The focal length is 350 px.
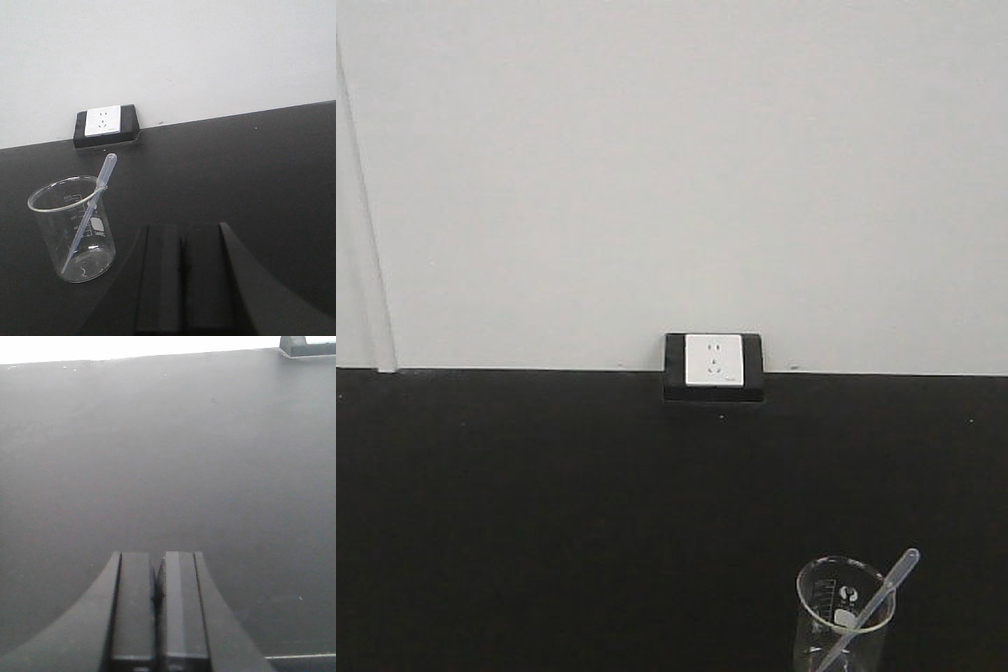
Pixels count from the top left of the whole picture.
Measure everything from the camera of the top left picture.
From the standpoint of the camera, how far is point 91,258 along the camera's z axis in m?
0.373

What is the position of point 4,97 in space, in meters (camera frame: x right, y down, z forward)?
(-0.403, -0.177, 0.877)

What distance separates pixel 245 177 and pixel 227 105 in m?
0.363

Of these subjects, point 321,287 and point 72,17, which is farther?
point 72,17

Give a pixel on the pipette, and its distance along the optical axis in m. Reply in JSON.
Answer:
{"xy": [91, 203], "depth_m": 0.360}

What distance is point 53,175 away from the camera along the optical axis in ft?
2.276

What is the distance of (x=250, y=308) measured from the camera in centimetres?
7.2

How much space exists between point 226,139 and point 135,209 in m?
0.287

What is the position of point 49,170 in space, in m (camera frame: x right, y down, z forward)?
(-0.241, 0.006, 0.718)

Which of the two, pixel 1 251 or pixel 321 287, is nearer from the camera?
pixel 321 287

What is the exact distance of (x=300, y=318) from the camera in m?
0.067

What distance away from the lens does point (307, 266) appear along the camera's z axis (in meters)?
0.330

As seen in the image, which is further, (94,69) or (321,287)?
(94,69)

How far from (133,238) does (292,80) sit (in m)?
0.592

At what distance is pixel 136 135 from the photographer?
0.831 m

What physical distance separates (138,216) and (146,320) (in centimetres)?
41.1

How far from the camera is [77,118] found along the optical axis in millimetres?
859

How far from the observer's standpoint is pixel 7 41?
2.695 feet
